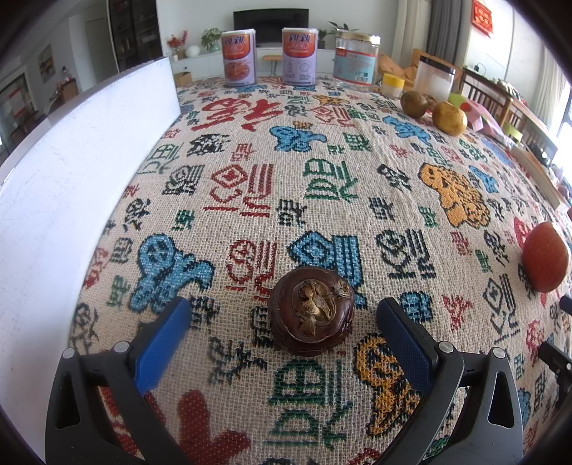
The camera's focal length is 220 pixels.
Behind the point at (422, 348), at a greater camera distance, sits the point at (222, 131), by 16.2 centimetres.
Of the point at (395, 202) and the point at (302, 163), the one nearer the lens is the point at (395, 202).
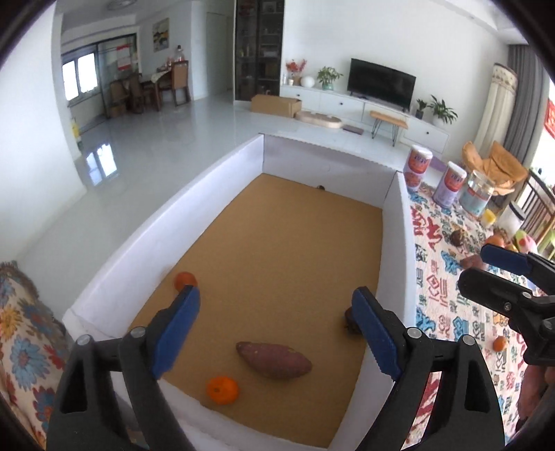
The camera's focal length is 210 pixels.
Behind the point at (355, 229), at a greater camera distance, sits the point at (204, 125), by 197.7 centimetres.
Of the point at (302, 79) and the point at (181, 108), the one nearer the lens is the point at (302, 79).
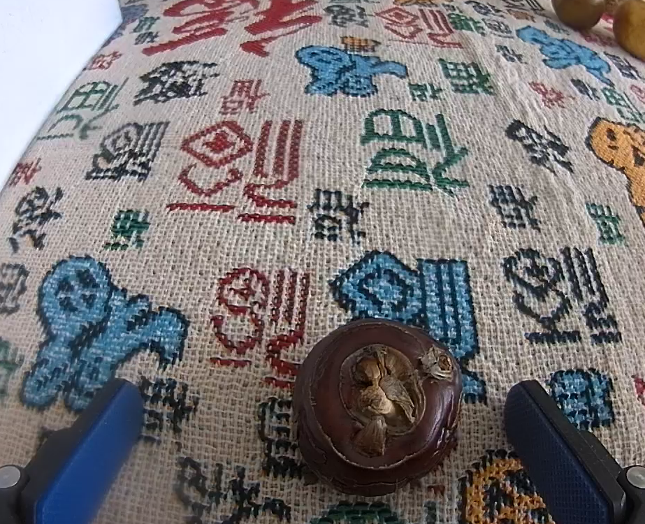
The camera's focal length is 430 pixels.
Behind the point at (232, 506), at a greater camera distance, sits the point at (618, 312), by 3.1 centimetres.
Of the point at (634, 155) and the point at (239, 474), the one nearer the lens is the point at (239, 474).
